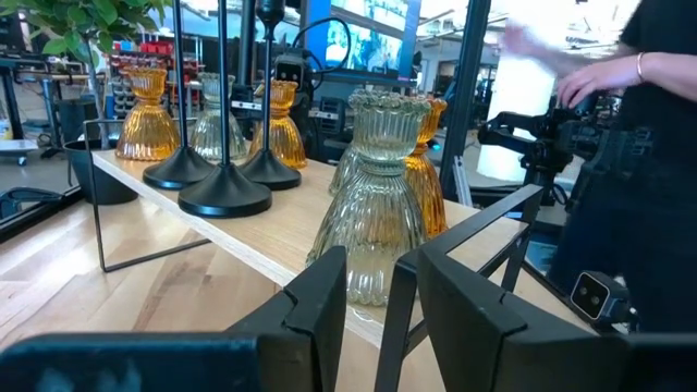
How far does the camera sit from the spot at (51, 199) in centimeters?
72 cm

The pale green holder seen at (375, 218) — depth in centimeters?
16 cm

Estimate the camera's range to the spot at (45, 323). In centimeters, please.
40 cm

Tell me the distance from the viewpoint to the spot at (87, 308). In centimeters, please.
43 cm

